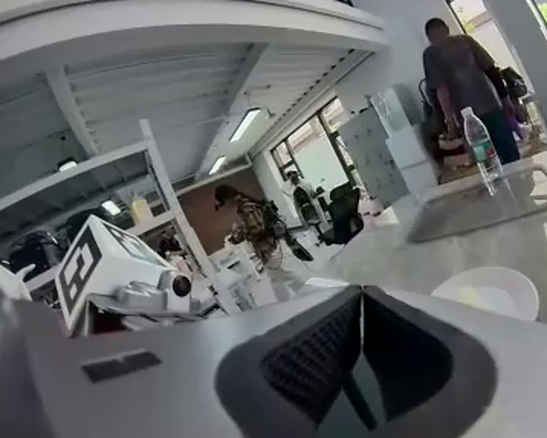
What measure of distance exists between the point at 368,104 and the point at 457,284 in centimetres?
367.5

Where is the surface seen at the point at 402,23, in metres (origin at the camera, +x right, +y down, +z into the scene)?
(1.690, -2.895, 2.236)

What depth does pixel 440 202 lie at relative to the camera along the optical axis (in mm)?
557

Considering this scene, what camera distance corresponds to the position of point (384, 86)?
2.97 meters

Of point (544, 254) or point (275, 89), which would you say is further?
point (275, 89)

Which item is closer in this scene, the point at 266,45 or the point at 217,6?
the point at 217,6

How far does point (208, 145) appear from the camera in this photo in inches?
190.57

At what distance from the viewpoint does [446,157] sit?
2.38 metres

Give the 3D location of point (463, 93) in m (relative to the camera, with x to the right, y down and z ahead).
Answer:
(1.236, -0.832, 1.024)

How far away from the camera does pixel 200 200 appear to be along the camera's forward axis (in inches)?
217.06

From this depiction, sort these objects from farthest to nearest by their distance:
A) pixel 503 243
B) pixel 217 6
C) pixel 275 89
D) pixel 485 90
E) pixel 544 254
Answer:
pixel 275 89
pixel 217 6
pixel 485 90
pixel 503 243
pixel 544 254

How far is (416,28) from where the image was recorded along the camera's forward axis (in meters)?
2.11

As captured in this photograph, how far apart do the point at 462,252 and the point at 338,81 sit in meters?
4.32

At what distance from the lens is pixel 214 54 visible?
7.469 feet

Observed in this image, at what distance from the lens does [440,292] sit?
0.28 metres

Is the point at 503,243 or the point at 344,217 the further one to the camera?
the point at 344,217

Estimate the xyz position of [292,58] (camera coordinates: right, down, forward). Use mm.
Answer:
(130, -2298, 2891)

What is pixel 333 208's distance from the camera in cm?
268.1

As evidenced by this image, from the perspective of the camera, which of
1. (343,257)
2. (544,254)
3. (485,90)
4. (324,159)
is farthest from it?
(324,159)

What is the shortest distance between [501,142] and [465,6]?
268.5cm

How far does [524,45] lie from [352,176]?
13.229 feet

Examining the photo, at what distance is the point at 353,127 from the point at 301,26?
1.97m

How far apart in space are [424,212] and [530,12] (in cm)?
177.8
